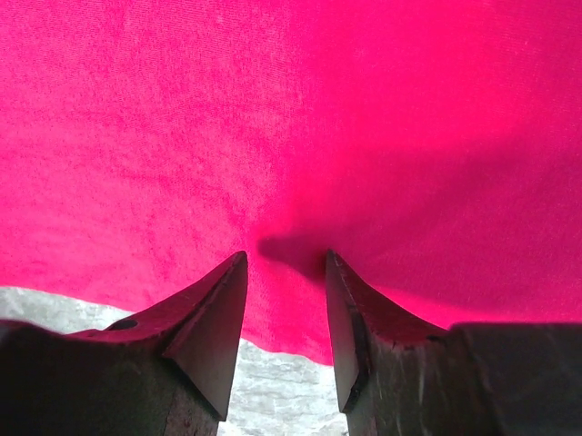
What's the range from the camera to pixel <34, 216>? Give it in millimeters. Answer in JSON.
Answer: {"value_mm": 186}
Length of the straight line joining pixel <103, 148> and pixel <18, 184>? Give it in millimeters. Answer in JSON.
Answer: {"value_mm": 61}
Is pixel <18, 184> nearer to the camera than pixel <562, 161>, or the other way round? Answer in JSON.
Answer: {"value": "pixel <562, 161>"}
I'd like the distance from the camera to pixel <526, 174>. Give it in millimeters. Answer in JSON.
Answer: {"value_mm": 115}
